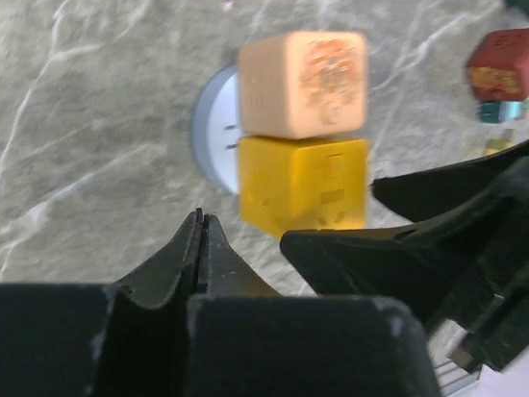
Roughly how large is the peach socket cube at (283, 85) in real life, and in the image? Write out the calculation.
Real size ≈ 7.3 cm
Opposite edges: (239, 85), (365, 85)
Apparent size = 365 - 239 = 126 px
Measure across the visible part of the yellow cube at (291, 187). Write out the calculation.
Real size ≈ 7.8 cm
Opposite edges: (239, 186), (365, 190)
Apparent size = sqrt((365 - 239)^2 + (190 - 186)^2) = 126 px
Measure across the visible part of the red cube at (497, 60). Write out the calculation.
Real size ≈ 7.6 cm
Opposite edges: (497, 31), (497, 100)
Apparent size = 100 - 31 = 69 px
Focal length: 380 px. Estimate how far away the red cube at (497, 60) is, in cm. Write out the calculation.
Depth = focal length * real size / apparent size = 380 * 7.6 / 69 = 41.9 cm
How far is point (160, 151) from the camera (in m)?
0.259
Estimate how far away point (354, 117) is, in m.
0.218
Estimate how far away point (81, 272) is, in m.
0.252
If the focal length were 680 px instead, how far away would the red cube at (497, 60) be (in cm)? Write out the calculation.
Depth = focal length * real size / apparent size = 680 * 7.6 / 69 = 74.9 cm
